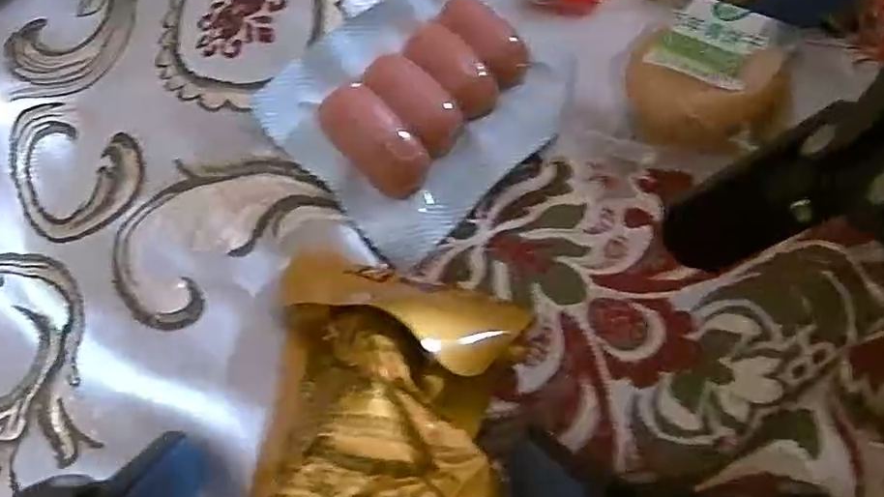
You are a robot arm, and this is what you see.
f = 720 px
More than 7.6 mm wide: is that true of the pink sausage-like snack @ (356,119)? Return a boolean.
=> True
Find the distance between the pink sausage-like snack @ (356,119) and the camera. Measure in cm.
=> 19.5 cm
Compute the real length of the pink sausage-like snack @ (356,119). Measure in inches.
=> 1.4 in
